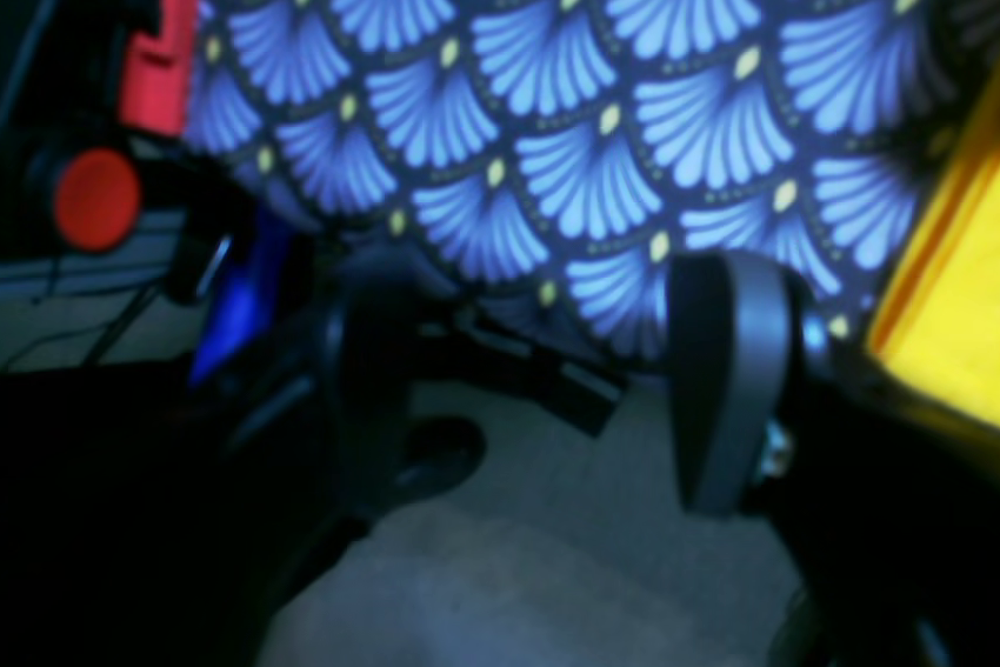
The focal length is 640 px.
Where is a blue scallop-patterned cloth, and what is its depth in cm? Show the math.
Position in the image: (538, 91)
Edges: (188, 134), (955, 134)
Span in pixels = 955 − 188 = 767 px
Physical span ≈ 16.9 cm
Depth = focal length × physical span / span in pixels = 640 × 16.9 / 767 = 14.1 cm
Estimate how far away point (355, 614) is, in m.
1.158
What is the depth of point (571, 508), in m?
1.027
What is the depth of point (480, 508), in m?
1.069
